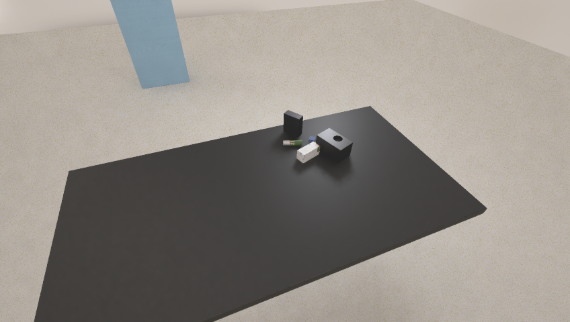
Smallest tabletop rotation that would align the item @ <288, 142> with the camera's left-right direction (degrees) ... 4°
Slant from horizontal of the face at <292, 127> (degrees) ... 90°
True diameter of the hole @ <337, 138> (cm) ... 3cm
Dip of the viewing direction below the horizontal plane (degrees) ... 43°
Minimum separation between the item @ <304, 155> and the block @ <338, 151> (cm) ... 1cm
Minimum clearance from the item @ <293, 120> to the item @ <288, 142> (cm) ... 3cm
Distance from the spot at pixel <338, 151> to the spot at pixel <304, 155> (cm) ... 11cm
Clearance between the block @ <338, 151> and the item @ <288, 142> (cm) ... 5cm
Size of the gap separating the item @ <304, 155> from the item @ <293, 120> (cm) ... 8cm
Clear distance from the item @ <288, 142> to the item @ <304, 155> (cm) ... 4cm
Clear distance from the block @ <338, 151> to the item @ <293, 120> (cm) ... 9cm
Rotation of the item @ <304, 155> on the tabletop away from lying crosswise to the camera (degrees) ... 40°
